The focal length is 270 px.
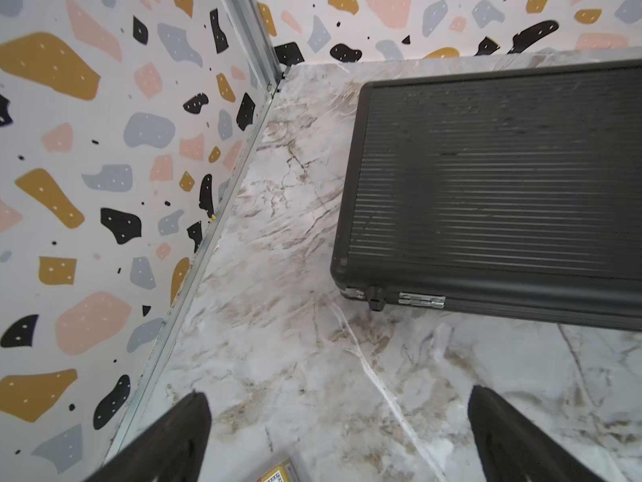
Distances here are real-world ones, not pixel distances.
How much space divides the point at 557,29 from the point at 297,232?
403 millimetres

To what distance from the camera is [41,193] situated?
0.750 feet

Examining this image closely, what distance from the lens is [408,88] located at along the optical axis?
260 mm

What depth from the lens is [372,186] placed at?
0.221 meters

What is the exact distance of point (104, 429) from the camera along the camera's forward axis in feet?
0.930

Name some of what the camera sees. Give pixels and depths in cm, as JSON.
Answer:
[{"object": "black ribbed case", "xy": [542, 188], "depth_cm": 18.4}]

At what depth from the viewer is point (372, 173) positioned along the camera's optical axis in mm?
227

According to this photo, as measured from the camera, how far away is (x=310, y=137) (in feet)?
1.180

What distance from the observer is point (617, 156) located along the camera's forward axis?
17.9cm

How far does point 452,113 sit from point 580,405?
9.07 inches

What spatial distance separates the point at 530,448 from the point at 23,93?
338mm

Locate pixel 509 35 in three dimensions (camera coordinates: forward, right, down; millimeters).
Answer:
(347, 249, -252)

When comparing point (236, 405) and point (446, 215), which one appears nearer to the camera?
point (446, 215)

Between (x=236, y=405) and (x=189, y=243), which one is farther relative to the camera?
(x=189, y=243)

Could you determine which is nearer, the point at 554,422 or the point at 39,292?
the point at 554,422

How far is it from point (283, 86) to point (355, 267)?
33.9 cm

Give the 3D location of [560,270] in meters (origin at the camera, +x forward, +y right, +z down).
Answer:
(0.158, 0.150, 0.017)

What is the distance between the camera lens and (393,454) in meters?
0.189
